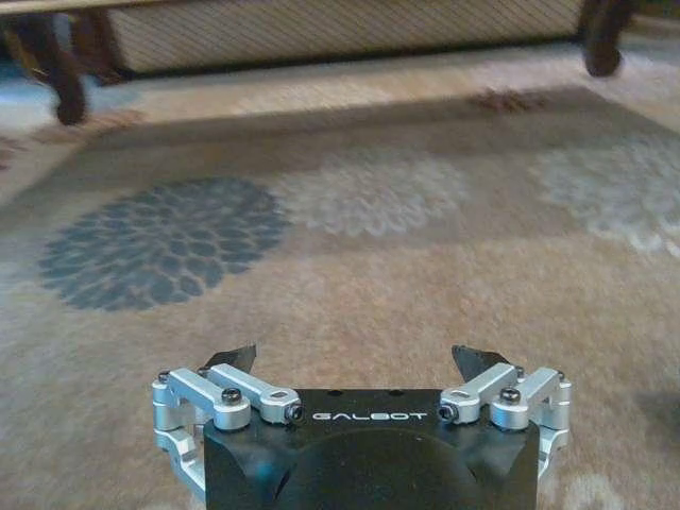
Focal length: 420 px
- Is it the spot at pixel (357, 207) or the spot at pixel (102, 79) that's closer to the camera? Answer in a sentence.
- The spot at pixel (357, 207) is nearer.
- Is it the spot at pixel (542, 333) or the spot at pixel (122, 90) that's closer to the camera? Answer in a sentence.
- The spot at pixel (542, 333) is nearer.
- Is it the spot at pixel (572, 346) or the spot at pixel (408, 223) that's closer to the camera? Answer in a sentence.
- The spot at pixel (572, 346) is nearer.
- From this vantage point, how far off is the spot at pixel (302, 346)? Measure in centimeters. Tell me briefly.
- Looks like 44.1 centimeters.
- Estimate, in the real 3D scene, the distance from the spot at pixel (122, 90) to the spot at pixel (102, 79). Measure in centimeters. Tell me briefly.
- Roughly 14.1 centimeters.
